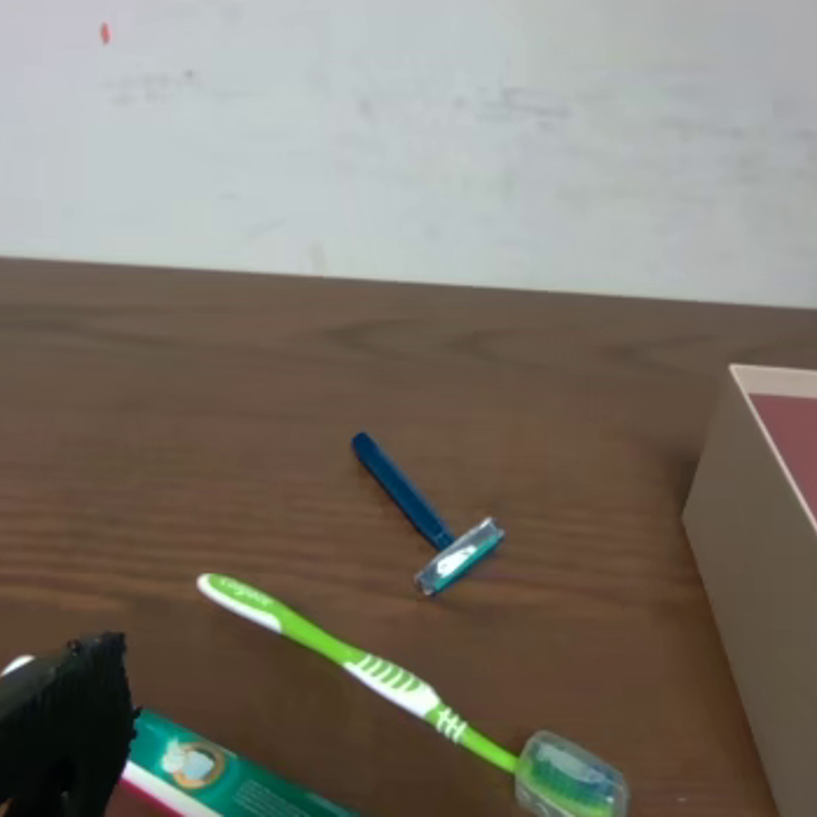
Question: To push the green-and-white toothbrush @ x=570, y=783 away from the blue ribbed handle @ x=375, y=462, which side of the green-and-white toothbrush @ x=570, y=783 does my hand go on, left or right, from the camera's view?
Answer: Left

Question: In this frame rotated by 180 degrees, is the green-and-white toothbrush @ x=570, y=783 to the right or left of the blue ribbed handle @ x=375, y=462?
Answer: Left

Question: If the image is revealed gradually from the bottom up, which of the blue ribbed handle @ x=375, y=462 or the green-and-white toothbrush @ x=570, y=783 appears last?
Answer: The blue ribbed handle

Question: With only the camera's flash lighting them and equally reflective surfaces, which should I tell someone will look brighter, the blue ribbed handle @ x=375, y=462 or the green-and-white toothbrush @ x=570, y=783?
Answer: The green-and-white toothbrush

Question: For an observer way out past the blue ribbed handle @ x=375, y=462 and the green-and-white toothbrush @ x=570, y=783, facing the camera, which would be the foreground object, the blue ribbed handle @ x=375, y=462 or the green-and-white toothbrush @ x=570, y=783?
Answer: The blue ribbed handle

